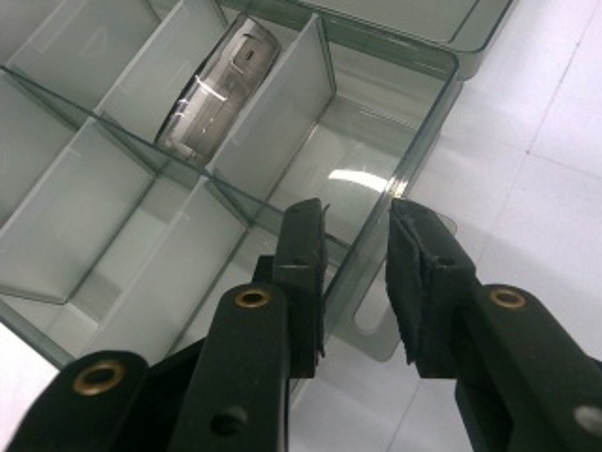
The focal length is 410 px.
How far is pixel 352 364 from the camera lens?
0.431 feet

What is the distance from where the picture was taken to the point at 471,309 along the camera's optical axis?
0.069 m

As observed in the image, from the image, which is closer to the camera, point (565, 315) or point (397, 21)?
point (565, 315)

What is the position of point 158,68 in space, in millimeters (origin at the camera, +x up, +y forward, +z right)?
(56, 149, -51)

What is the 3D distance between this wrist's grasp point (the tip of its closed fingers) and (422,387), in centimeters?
4.9

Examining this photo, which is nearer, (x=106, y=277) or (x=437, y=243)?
(x=437, y=243)

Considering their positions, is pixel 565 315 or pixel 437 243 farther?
pixel 565 315

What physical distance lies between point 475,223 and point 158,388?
113 millimetres

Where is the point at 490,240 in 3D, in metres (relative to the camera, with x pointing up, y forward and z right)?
(-0.005, 0.135, 0.064)

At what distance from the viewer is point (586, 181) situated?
134 millimetres

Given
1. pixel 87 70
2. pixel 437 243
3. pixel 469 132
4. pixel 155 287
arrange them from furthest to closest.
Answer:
pixel 87 70, pixel 469 132, pixel 155 287, pixel 437 243

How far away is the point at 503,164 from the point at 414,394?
0.085 metres

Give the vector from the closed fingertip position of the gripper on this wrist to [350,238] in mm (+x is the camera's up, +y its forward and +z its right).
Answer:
(4, 34, 3)

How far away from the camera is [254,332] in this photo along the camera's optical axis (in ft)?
0.210

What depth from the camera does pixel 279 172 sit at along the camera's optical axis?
0.512 ft

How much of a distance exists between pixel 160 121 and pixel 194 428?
0.137 metres

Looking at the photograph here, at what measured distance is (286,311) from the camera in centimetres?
7.0

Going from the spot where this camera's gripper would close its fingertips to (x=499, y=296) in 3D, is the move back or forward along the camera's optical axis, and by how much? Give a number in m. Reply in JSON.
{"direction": "back", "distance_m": 0.041}

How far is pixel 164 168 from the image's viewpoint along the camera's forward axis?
0.150 meters

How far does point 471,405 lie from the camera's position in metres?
0.067

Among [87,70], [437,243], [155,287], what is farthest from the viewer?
[87,70]

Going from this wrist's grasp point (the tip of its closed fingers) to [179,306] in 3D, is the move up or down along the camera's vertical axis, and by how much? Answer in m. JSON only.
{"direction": "down", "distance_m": 0.018}

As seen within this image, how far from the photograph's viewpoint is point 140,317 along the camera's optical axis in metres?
0.122

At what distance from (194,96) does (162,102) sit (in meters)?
0.038

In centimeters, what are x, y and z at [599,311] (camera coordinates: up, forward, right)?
(-2.7, 12.1, 9.3)

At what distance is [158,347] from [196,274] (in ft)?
0.091

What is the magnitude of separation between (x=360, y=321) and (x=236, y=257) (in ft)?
0.166
